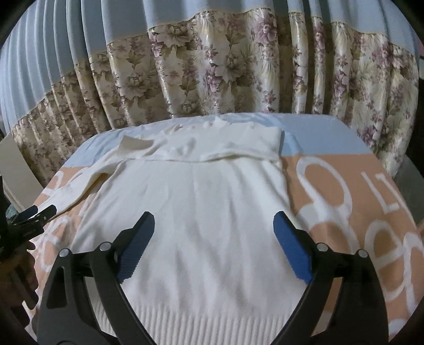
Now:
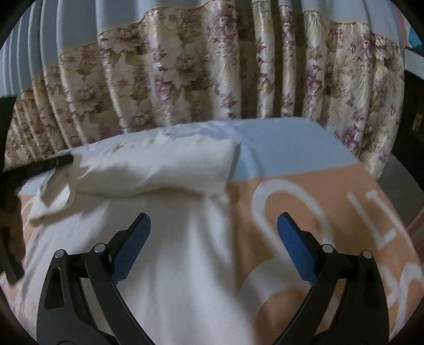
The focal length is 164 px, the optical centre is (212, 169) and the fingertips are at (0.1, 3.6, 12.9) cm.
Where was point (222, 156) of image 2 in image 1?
[273, 138]
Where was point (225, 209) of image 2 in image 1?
[280, 170]
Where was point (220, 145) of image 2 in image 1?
[270, 130]
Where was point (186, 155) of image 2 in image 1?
[244, 136]
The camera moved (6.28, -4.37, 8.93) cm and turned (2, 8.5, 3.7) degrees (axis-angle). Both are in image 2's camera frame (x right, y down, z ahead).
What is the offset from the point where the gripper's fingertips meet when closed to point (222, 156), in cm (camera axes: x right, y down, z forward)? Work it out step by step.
In image 1: (273, 138)
Lens distortion: too large to triangulate
Depth by eye ≈ 28.5 cm
Right of the camera ≈ 1.9 cm
Down from the camera ≈ -2.3 cm
From the fingertips = (right, down, depth) - fingertips = (1.9, -2.3, 28.5) - (0.1, 3.6, 12.9) = (1.8, -5.9, 15.6) cm
Between the fingers? no
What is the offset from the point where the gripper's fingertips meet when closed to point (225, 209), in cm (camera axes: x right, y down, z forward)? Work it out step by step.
In image 1: (280, 170)
Lens distortion: small
Corrected for the turn = (280, 170) rotated by (-2, -8.5, -3.7) degrees = (253, 172)
Shift in y = 172 - 209 = -37 px
Pixels from centre = 172 - 169 = 3 px
Depth = (focal length × move down - pixels from centre × move ahead) / shift = (164 × (-4.37) - 3 × 8.93) / (-37) = (-716.68 - 26.79) / (-37) = -743.47 / (-37) = 20.1 cm
Right of the camera = (x - centre x) × depth / focal length = (225 - 212) × 20.1 / 164 = 1.6 cm
Down from the camera = (y - centre y) × depth / focal length = (209 - 169) × 20.1 / 164 = 4.9 cm
From the fingertips = (right, down, depth) - fingertips = (1.6, 4.9, 20.1) - (0.1, 3.6, 12.9) = (1.5, 1.3, 7.2) cm
Between the fingers? no
